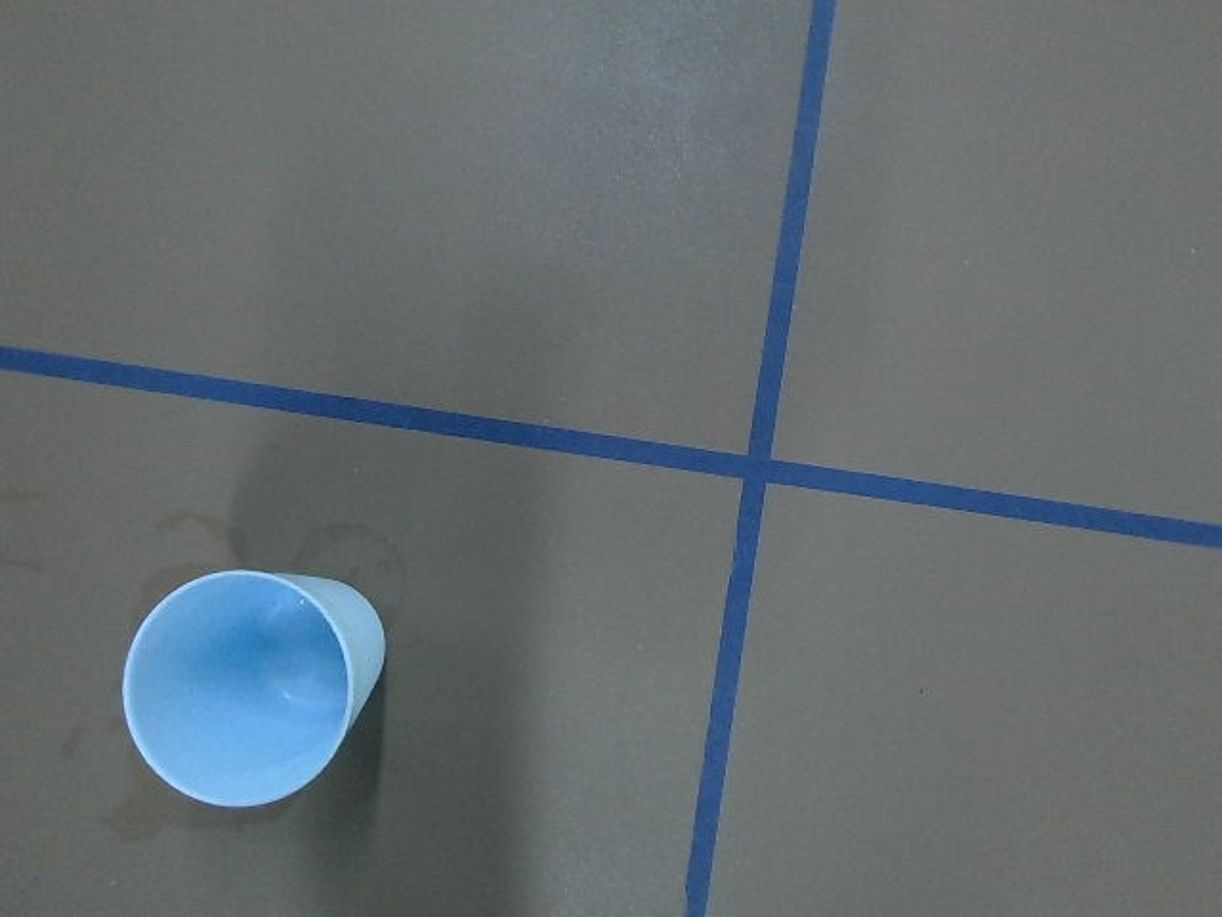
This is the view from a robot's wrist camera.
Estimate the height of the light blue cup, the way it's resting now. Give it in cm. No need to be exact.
Around 8 cm
